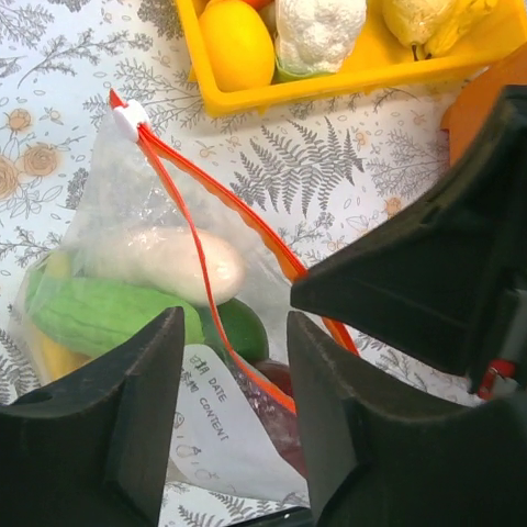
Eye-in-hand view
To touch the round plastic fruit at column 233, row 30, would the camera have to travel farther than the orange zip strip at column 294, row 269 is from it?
Yes.
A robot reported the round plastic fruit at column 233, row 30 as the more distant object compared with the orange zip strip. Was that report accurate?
Yes.
